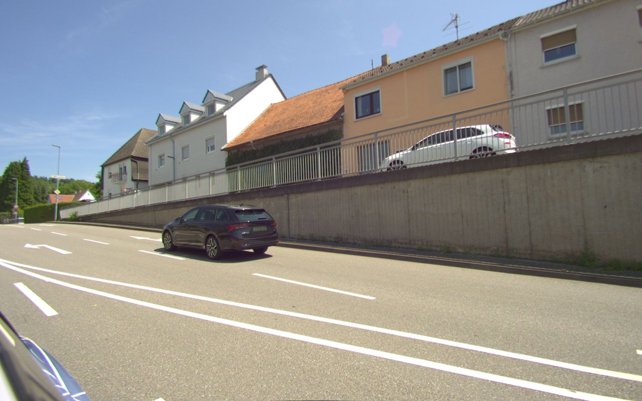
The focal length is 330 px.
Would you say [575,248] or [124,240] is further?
[124,240]

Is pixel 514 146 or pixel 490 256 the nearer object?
pixel 490 256

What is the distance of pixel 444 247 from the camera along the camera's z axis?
29.2 feet

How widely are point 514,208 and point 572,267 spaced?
1.68 meters

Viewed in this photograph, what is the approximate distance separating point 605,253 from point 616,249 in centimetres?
21

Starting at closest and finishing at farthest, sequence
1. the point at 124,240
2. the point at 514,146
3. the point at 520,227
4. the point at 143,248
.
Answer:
the point at 520,227
the point at 514,146
the point at 143,248
the point at 124,240

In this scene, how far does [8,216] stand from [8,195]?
556cm

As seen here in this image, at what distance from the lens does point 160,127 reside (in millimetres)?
34248

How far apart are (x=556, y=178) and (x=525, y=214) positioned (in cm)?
98

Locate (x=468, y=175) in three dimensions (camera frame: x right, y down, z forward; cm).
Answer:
(393, -61, 862)

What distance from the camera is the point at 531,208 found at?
7.69 m

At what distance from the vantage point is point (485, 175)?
8.38 m

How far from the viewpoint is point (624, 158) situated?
6.72 m

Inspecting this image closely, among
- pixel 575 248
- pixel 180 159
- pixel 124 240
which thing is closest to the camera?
pixel 575 248

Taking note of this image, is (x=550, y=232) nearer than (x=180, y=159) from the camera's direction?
Yes

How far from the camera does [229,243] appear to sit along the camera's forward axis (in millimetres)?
8399

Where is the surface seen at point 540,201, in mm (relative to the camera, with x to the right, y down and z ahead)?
(5123, 37, 7600)

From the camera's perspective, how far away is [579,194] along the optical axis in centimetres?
716

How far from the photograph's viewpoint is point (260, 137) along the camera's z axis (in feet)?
79.1

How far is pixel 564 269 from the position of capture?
6.78 meters

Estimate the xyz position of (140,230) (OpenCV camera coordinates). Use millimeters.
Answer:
(-10177, 1762, 19402)

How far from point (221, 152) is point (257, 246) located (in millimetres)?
21203

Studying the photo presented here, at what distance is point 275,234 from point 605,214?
7082 mm
